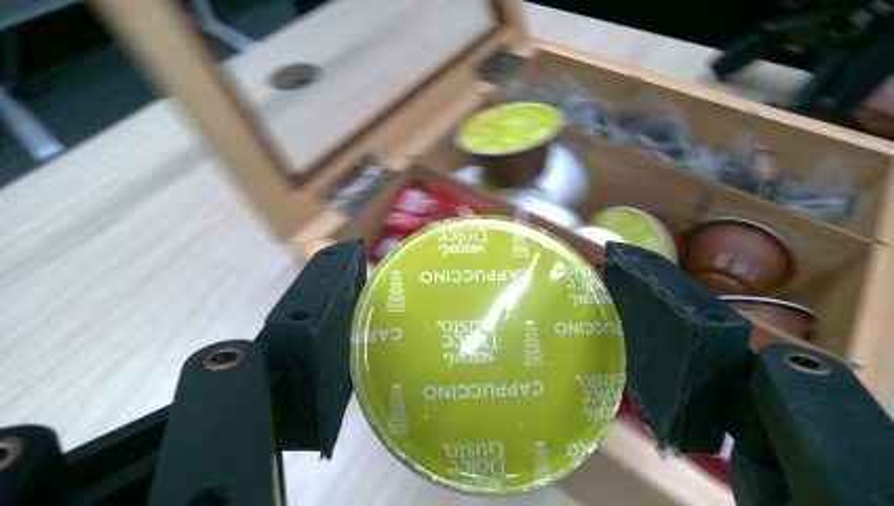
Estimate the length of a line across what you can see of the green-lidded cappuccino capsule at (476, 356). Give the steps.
Actual span: about 4.5 cm
Endpoints: (353, 356), (623, 356)
Span in the image = 623 - 353 = 270 px
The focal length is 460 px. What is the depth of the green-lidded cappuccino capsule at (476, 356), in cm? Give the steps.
Distance = focal length * actual span / span in the image = 460 * 4.5 / 270 = 7.7 cm
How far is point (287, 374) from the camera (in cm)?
6.8
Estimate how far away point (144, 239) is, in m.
0.32
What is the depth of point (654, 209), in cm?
25.4
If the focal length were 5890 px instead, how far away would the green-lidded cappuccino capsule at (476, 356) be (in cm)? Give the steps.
Distance = focal length * actual span / span in the image = 5890 * 4.5 / 270 = 98.2 cm
